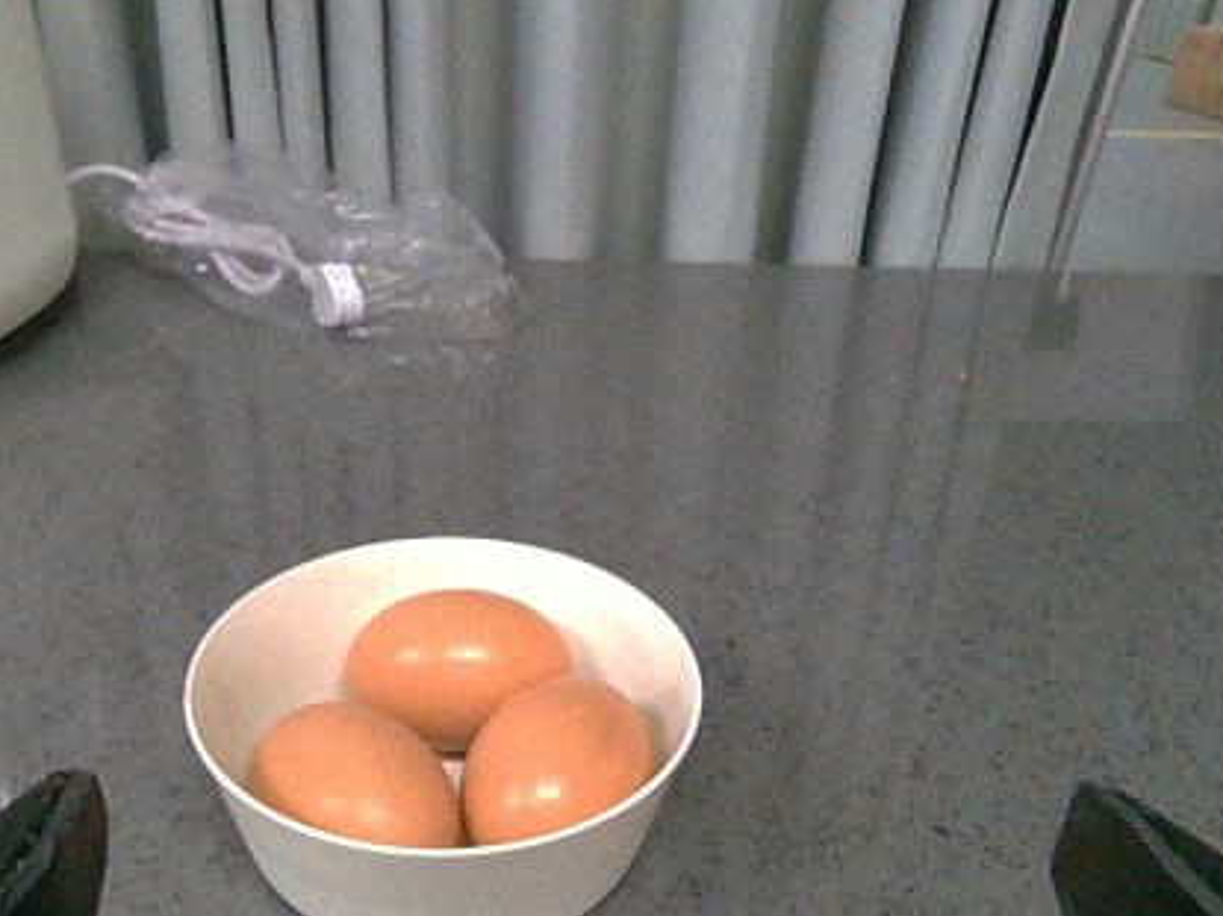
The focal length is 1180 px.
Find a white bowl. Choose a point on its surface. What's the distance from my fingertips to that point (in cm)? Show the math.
Where the fingertips would meet: at (559, 816), depth ~ 10.0 cm
White bowl: at (272, 655), depth ~ 29.8 cm
Ahead = object depth - fingertip depth = 29.8 - 10.0 = 19.8 cm
Right of the fingertips ~ -5.7 cm
Down from the fingertips ~ 0.3 cm
Straight-line distance = sqrt(ahead**2 + right**2 + down**2) = sqrt(19.8**2 + (-5.7)**2 + 0.3**2) = 20.6 cm
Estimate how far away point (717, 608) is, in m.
0.385
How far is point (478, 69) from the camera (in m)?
0.686
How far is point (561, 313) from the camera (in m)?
0.635
